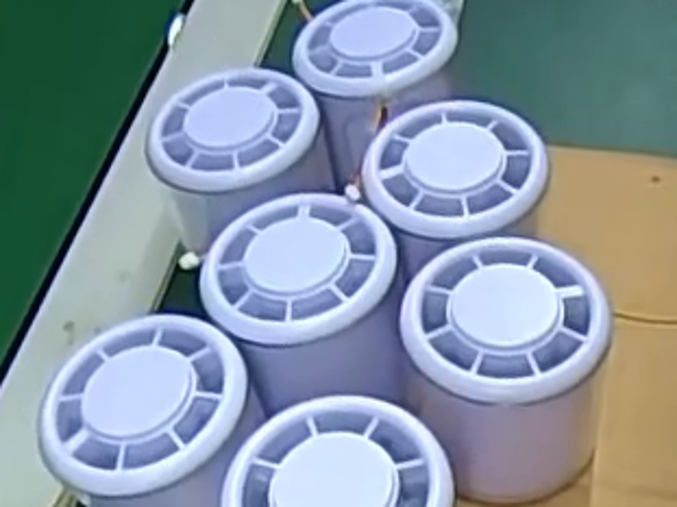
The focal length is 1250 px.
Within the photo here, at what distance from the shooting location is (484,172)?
378mm

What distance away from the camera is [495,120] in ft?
1.289

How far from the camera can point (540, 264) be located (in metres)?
0.354

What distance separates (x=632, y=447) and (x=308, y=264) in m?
0.113

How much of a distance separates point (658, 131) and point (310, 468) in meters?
0.247

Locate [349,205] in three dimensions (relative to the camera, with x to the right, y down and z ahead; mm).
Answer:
(3, -14, 377)

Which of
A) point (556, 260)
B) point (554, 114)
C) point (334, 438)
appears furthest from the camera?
point (554, 114)

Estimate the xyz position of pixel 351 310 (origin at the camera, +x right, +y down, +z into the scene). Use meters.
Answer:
(0.004, 0.016, 0.350)

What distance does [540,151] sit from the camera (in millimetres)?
380

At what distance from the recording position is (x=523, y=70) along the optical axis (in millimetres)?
505

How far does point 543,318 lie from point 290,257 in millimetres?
76

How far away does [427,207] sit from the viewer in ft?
1.228

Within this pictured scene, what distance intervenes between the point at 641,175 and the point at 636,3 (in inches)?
4.29

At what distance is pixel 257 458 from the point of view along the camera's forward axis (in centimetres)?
32.2

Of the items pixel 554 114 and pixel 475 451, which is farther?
pixel 554 114

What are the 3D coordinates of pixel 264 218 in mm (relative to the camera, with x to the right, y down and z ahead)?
(-22, -11, 380)

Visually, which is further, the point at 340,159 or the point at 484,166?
the point at 340,159

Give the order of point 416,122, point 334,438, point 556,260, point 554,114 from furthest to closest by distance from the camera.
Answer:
point 554,114
point 416,122
point 556,260
point 334,438

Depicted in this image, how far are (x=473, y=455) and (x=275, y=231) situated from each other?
8.9 cm

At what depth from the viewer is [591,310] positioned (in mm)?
342

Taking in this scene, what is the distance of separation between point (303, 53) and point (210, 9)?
0.520 meters

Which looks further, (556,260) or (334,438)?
(556,260)

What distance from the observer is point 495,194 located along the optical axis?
0.374 meters
